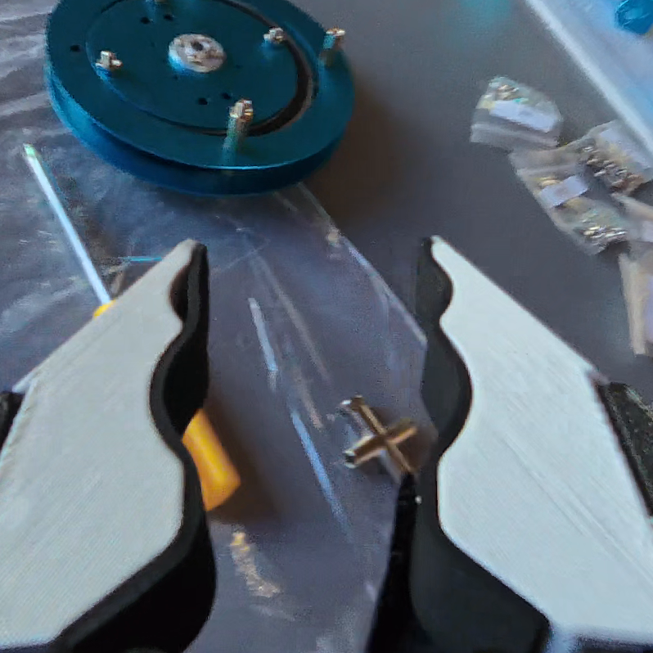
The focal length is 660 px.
Query: I'd like the distance from the camera to the small metal cross wrench @ 379,443. Answer in centimetres. Answer in JSON.
Result: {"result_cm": 20.7}
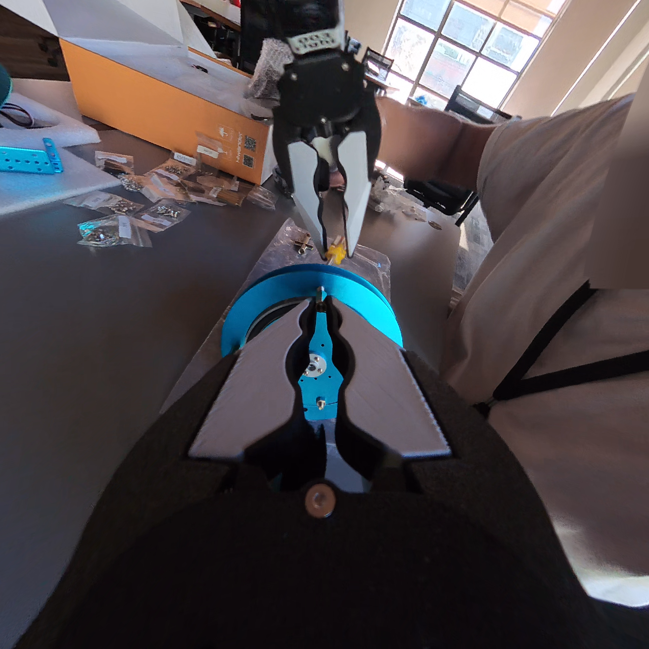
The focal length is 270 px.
Query: I'd like the distance from the camera to the beige shirt @ 544,281. Answer in centimetres. Answer in JSON.
Result: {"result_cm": 30.3}
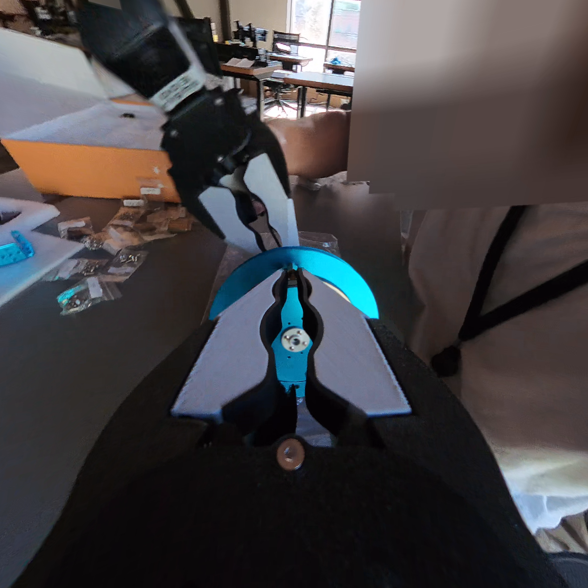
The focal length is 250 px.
Query: I'd like the distance from the camera to the blue two-plate disc assembly @ 338,273. Answer in centimetres. Answer in JSON.
Result: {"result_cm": 16.1}
